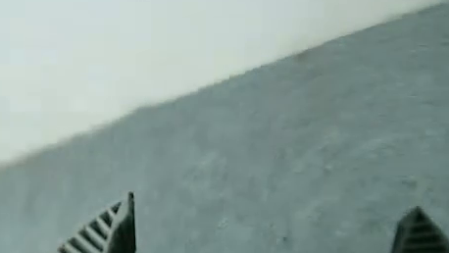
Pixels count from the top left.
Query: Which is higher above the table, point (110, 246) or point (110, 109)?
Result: point (110, 246)
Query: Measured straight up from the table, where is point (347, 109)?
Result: ~0.0 in
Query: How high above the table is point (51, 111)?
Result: ~1.6 in
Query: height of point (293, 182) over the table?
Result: ~0.0 in
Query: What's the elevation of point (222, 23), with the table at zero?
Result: ~2.6 in
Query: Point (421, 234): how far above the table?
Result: ~7.9 in
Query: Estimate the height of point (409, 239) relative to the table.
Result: ~8.0 in
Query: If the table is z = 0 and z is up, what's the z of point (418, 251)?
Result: ~8.1 in
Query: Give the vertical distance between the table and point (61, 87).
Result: ~2.6 in
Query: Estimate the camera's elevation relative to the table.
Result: ~11.8 in
